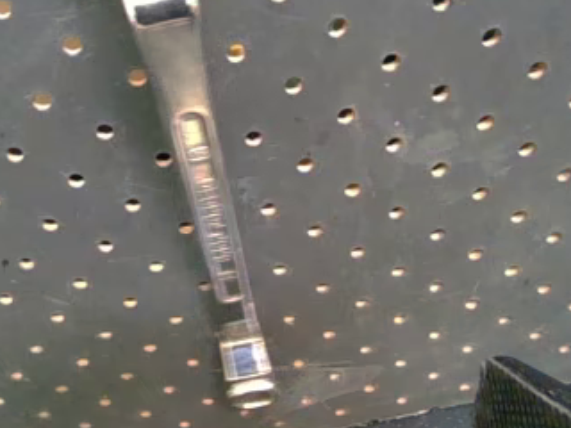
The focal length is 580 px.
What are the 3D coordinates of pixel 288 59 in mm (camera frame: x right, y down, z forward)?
(0, -40, 149)

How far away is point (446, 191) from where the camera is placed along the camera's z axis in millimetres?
189

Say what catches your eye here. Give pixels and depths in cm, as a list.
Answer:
- silver ratchet wrench (193,156): 15.4 cm

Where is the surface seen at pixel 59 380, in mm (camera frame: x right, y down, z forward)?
(-85, 64, 211)

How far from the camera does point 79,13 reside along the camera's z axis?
129 millimetres

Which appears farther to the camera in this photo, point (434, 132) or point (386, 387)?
point (386, 387)

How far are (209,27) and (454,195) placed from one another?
9.5 cm

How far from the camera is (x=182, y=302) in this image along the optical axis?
197mm

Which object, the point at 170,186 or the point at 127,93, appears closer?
the point at 127,93

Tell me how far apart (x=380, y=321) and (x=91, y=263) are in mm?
108

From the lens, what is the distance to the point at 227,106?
0.153m

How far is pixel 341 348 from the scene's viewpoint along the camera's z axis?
229 mm

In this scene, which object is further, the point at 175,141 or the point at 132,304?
the point at 132,304

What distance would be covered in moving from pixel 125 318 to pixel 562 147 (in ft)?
0.484

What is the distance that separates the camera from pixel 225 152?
163 mm

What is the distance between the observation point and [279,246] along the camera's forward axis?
7.46 inches

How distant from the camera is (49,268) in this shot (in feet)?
0.575

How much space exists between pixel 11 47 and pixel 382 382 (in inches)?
7.50
